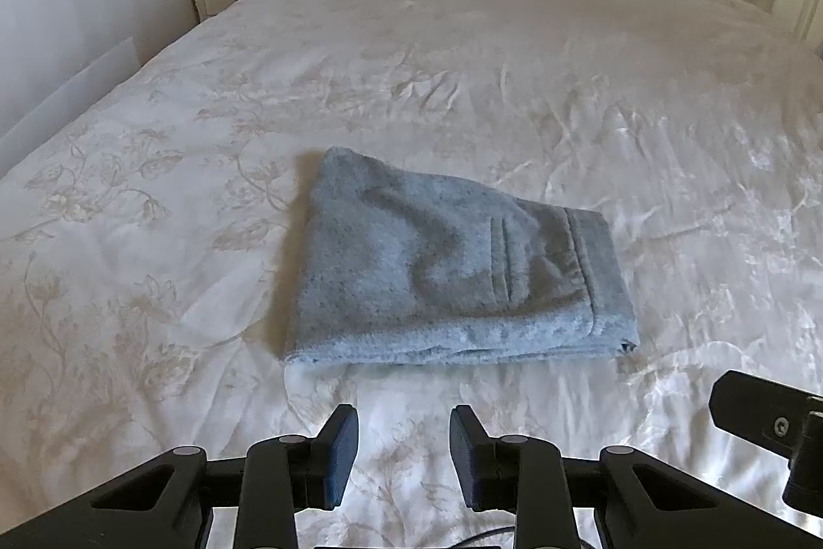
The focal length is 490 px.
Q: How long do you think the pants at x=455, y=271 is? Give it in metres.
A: That's around 0.285 m.
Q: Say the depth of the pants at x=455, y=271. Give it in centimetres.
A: Around 40.1 cm.
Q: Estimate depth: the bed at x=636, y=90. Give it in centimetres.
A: Close to 66.7 cm.
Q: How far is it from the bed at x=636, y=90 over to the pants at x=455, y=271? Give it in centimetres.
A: Just about 54.6 cm.
